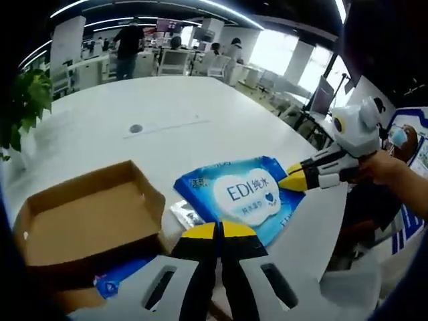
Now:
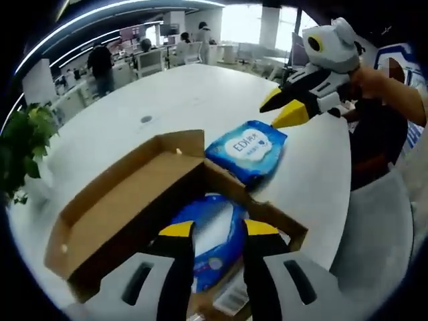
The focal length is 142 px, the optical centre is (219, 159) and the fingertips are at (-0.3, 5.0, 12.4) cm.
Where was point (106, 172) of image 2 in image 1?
[78, 179]
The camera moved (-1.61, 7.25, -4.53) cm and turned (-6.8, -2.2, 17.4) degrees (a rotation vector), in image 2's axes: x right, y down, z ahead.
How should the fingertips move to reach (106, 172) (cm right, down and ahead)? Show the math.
Match in image 1: (78, 179)
Lens distortion: too large to triangulate
Depth ≈ 20.7 cm
Right of the camera ≈ -21.6 cm
Down from the camera ≈ 2.4 cm
Offset = (right, down, depth) - fingertips = (-21.6, 2.4, 20.7) - (-0.3, 5.0, 12.4) = (-21.3, -2.6, 8.3) cm
Between the fingers? no
